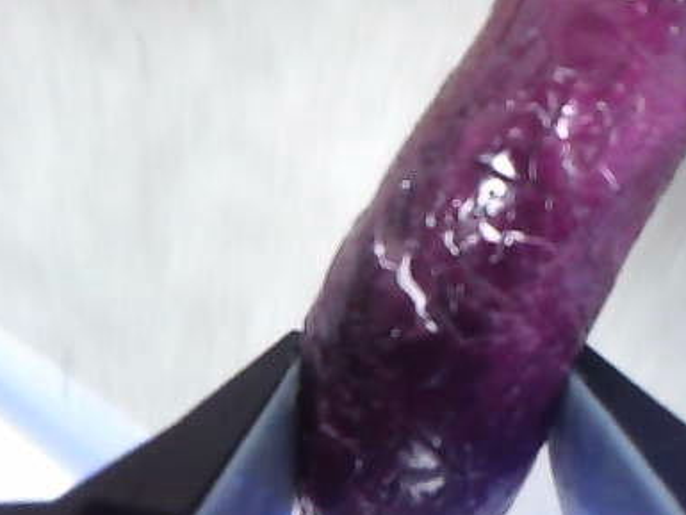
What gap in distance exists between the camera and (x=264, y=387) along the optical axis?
101mm

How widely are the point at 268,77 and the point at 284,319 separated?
0.08m

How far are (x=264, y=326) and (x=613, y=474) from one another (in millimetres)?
206

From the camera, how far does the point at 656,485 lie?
0.07 m

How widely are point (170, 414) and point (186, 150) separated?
9.3 centimetres

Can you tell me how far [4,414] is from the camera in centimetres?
32.4

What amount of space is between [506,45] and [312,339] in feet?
0.15

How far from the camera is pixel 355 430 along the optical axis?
10.1 centimetres

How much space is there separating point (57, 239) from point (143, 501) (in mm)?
252

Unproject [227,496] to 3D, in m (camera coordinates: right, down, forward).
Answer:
(-0.011, 0.023, 0.083)

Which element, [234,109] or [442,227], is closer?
[442,227]

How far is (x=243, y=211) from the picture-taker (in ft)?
0.93

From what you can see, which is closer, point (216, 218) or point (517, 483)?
point (517, 483)

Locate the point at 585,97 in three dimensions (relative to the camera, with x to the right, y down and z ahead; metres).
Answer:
(0.028, -0.019, 0.090)

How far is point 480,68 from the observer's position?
0.10 meters

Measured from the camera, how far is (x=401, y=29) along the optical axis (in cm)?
26.0

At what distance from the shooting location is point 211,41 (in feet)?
0.93

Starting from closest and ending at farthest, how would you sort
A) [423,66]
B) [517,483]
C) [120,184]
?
[517,483], [423,66], [120,184]

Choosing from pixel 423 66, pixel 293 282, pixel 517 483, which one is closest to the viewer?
pixel 517 483

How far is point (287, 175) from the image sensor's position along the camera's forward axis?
27.7 centimetres

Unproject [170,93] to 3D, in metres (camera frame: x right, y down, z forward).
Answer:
(-0.061, -0.059, 0.292)

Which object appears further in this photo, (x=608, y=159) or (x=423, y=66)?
(x=423, y=66)

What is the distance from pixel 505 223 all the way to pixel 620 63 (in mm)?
23
